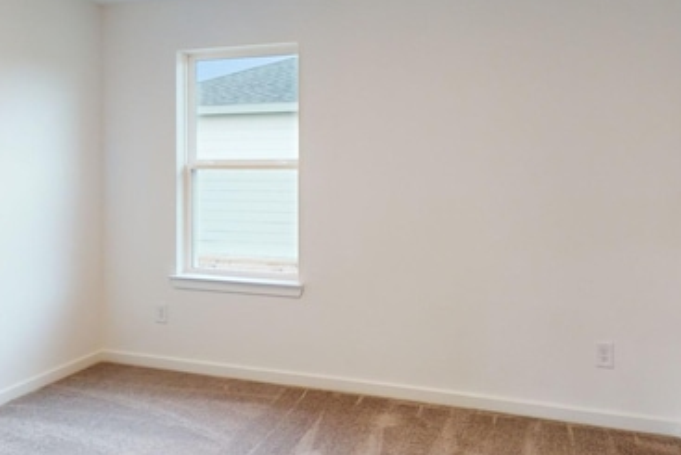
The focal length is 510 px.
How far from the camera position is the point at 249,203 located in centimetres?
344

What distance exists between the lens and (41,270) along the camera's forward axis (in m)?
3.38

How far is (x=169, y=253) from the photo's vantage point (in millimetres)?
3585

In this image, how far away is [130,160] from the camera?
142 inches

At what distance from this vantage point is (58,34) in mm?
3288

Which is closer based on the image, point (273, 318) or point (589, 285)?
point (589, 285)

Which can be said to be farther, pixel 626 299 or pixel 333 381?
pixel 333 381

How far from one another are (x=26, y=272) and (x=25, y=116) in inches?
37.0

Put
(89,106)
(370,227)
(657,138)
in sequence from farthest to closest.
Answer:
(89,106), (370,227), (657,138)

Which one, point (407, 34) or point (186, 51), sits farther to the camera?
point (186, 51)

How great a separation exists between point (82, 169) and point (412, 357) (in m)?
2.51

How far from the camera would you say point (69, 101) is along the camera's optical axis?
3.42m

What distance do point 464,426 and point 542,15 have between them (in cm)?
220

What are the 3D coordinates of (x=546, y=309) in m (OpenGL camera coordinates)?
(1.12, -0.43, -2.69)

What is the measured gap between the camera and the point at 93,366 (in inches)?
147

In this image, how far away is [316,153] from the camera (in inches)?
122

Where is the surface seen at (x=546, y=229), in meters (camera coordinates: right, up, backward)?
(1.11, 0.00, -2.64)

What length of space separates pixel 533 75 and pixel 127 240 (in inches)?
113

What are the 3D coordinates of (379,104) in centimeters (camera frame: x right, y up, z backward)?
(24, 73, -291)

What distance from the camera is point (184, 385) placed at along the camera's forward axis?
11.1 feet

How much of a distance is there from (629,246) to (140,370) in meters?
3.15

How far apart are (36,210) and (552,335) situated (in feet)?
10.3

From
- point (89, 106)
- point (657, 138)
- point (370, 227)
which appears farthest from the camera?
point (89, 106)
